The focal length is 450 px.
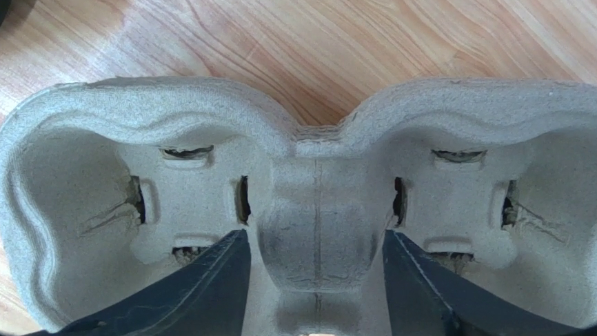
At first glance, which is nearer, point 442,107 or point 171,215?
point 442,107

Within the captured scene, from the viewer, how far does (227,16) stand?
19.2cm

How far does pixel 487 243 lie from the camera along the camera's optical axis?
0.183 metres

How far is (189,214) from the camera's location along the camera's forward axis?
19.4 centimetres

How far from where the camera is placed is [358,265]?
0.140 metres

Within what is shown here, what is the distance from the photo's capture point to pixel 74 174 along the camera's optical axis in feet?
0.542

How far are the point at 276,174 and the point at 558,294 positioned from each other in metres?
0.111

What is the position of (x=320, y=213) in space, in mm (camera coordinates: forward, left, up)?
(136, -7, -14)

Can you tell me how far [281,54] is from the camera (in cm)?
19.4

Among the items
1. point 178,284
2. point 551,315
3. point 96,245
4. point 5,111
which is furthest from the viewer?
point 5,111

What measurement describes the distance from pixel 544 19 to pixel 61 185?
19.9 cm

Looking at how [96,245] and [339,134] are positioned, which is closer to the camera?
[339,134]

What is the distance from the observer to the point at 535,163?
16.6 cm

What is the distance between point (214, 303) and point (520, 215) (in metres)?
0.133

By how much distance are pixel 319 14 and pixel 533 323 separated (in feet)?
0.496

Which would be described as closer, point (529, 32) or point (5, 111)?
point (529, 32)

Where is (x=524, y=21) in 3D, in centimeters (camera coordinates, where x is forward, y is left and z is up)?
(18.3, -9.4, 6.0)

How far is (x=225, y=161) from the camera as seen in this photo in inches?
7.34

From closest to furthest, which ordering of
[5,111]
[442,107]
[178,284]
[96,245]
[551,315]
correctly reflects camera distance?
1. [178,284]
2. [442,107]
3. [551,315]
4. [96,245]
5. [5,111]

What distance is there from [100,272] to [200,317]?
0.108 meters

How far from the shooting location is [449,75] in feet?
0.626

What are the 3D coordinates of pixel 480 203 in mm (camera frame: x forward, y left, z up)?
(181, -76, -15)

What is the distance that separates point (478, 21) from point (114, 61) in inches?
6.18
